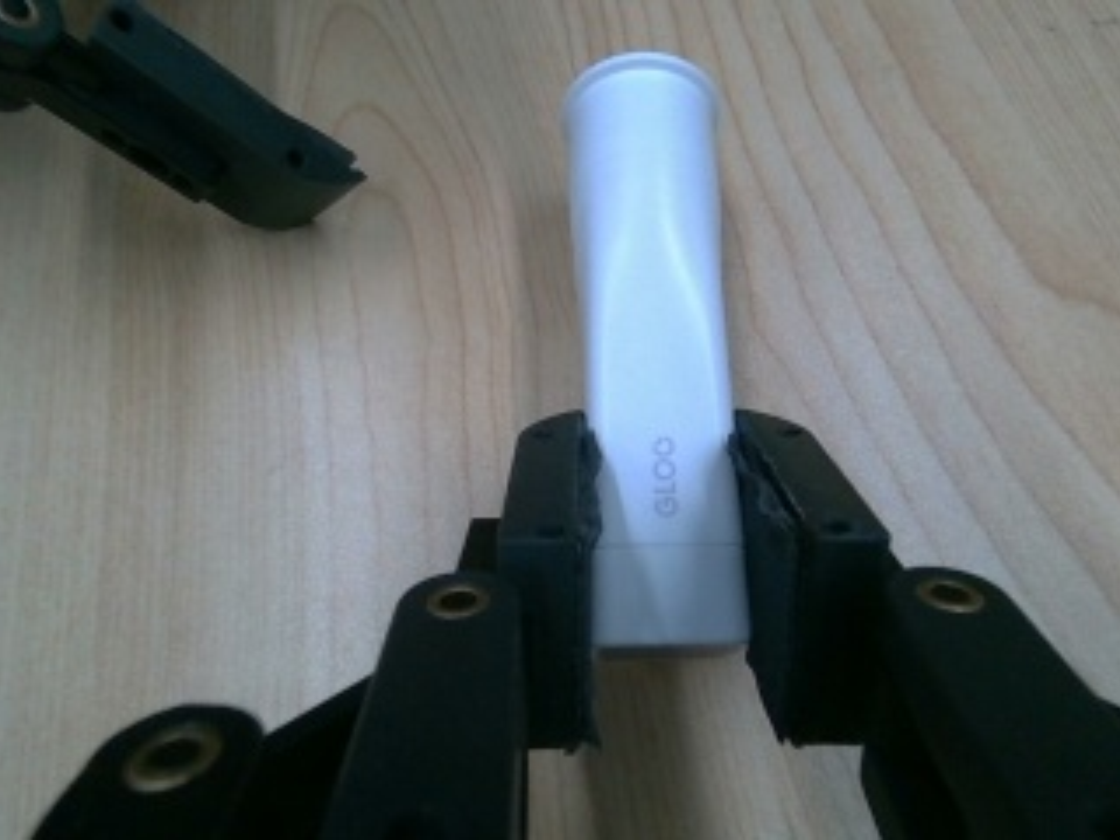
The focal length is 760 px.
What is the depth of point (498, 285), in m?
0.13
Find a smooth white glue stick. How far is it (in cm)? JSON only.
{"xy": [642, 99], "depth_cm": 9.8}
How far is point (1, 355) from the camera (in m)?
0.13
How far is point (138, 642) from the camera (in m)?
0.11
